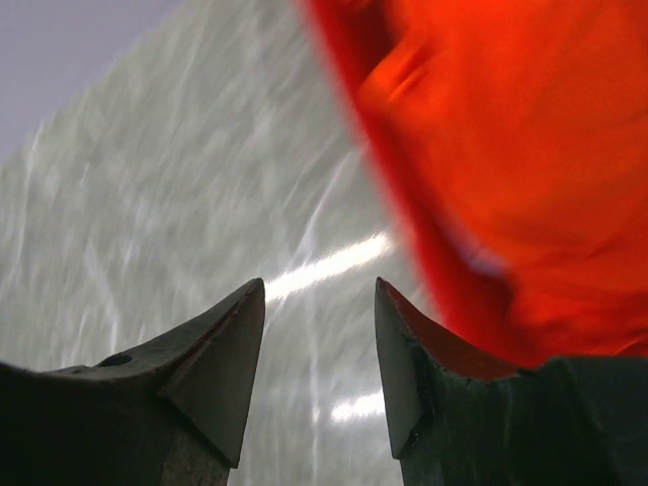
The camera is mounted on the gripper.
[request] The pinched orange cloth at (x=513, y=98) right of the gripper? Yes or no?
[reply] Yes.
[request] Please tell me the depth of the pinched orange cloth as seen from the camera.
[reply] I'd estimate 19.5 cm.
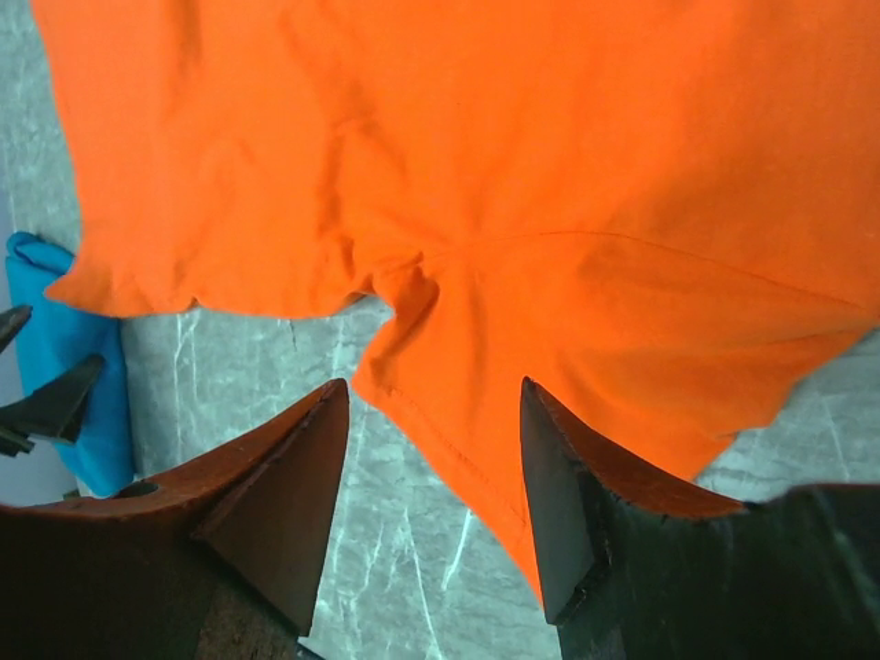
[request] The pinched orange cloth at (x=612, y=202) right of the gripper? Yes or no?
[reply] Yes.
[request] Please tell me the depth of the pinched orange cloth as seen from the camera.
[reply] I'd estimate 18.9 cm.
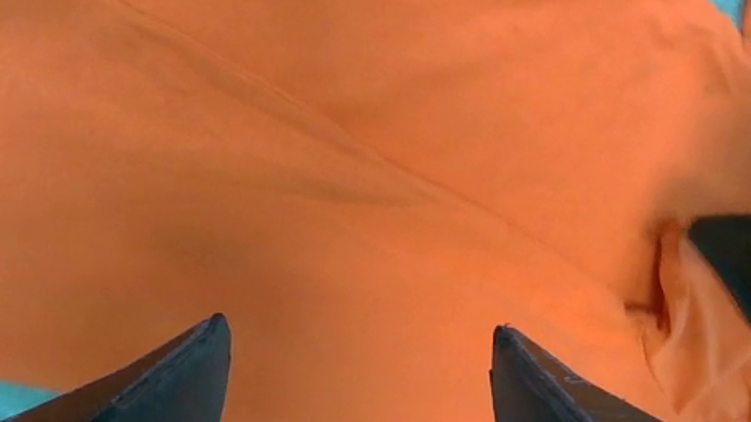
[request] Please tell me the depth of the orange cloth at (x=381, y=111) as seen from the camera.
[reply] I'd estimate 27.7 cm.
